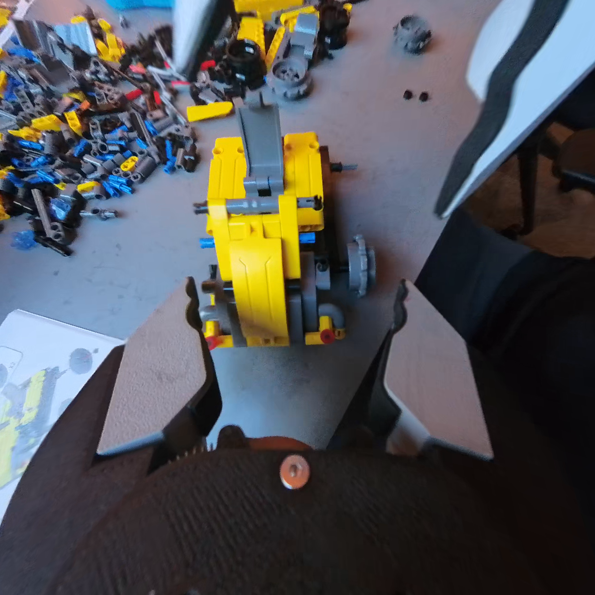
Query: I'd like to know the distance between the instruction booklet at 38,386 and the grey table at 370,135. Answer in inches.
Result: Approximately 11.8 inches.
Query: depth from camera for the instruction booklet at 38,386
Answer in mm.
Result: 148 millimetres or so.
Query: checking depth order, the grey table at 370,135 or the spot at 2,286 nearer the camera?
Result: The spot at 2,286 is the nearer one.
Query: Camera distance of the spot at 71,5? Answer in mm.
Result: About 261 millimetres.
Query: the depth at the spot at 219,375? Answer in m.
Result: That's 0.155 metres.
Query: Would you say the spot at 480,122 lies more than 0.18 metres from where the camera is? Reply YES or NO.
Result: NO
